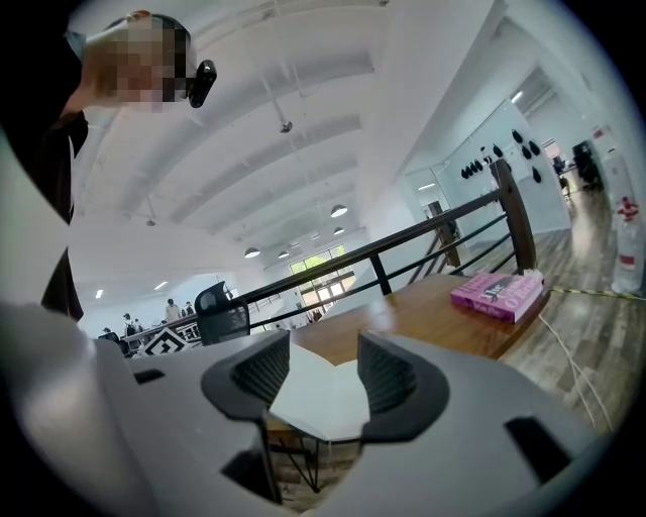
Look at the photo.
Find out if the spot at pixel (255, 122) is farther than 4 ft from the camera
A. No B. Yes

B

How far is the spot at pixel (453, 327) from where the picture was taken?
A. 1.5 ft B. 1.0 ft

B

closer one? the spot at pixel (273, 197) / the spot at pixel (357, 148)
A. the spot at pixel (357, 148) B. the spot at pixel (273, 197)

A

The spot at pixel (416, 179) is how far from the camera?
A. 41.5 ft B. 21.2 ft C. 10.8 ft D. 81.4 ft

C

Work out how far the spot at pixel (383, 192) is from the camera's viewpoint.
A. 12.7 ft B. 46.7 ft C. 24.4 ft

A

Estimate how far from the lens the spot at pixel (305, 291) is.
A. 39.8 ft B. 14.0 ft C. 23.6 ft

C

